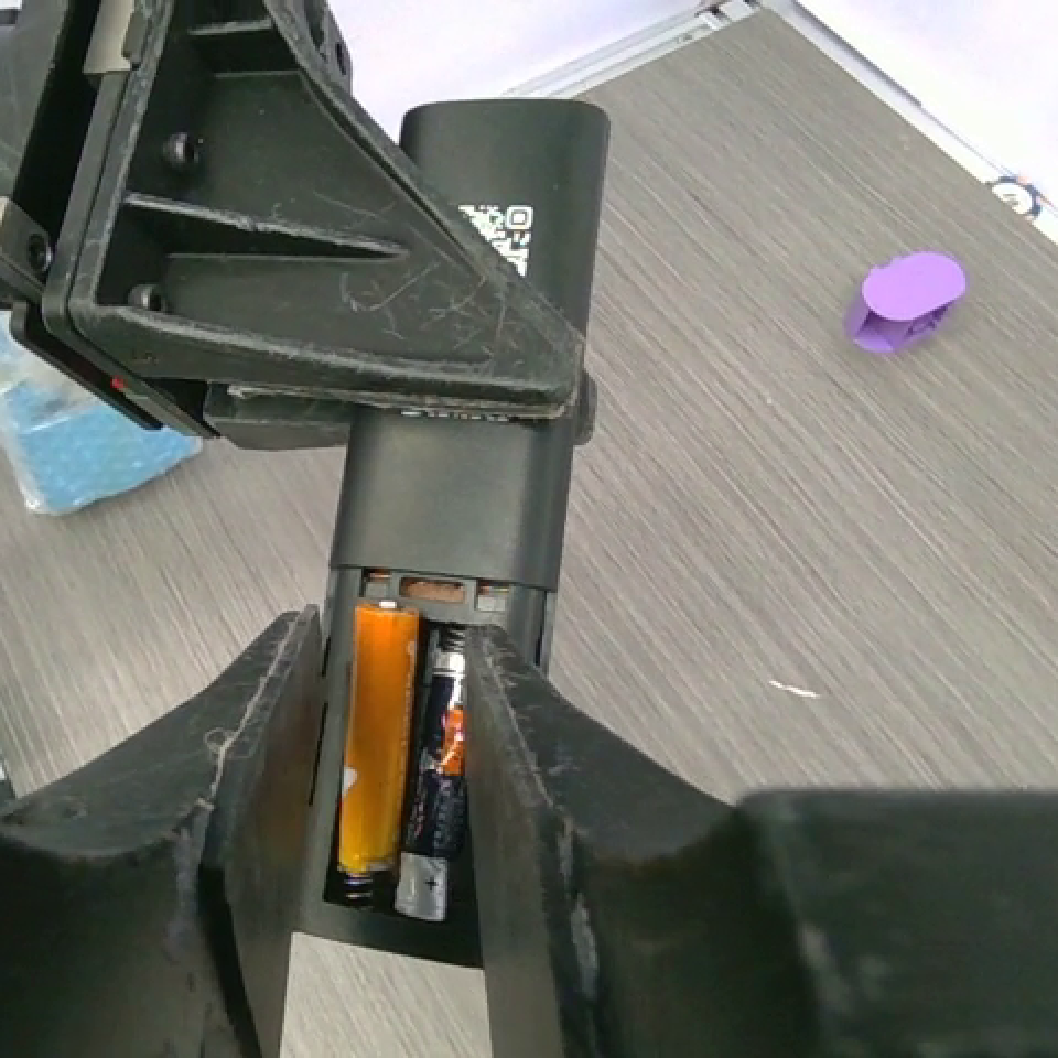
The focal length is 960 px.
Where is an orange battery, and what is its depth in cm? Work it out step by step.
Position in the image: (384, 673)
Edge pixels: (367, 886), (389, 602)
Size in pixels = sqrt((389 - 367)**2 + (886 - 602)**2) = 285 px
True size ~ 4.5 cm
Distance = focal length * true size / size in pixels = 960 * 4.5 / 285 = 15.2 cm
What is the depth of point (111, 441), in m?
0.527
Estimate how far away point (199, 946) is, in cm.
6.4
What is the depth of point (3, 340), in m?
0.454
